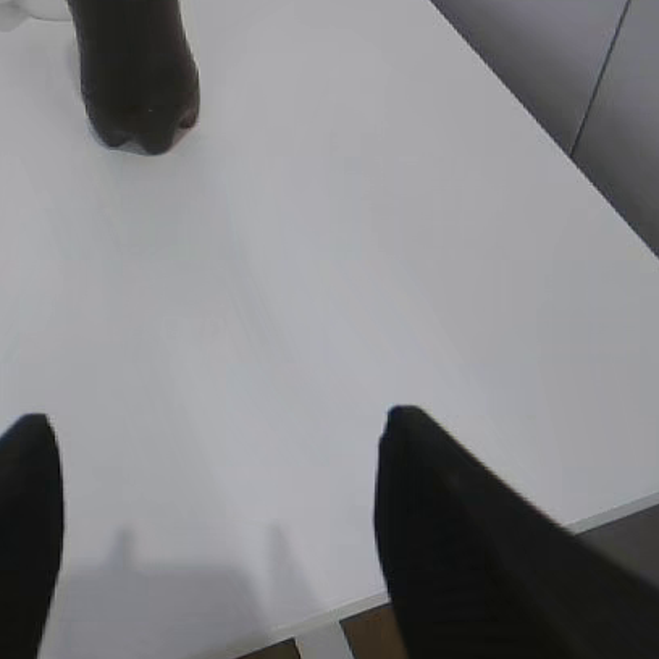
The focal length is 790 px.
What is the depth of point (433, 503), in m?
0.10
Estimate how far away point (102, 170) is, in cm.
41.6
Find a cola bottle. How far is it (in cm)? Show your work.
Position in the image: (141, 94)
Edge pixels: (81, 55), (186, 38)
Size in pixels = √((186 - 81)² + (55 - 38)²) = 106 px
Real size ≈ 5.2 cm
Distance = focal length · real size / size in pixels = 790 · 5.2 / 106 = 38.8 cm
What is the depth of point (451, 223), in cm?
38.5
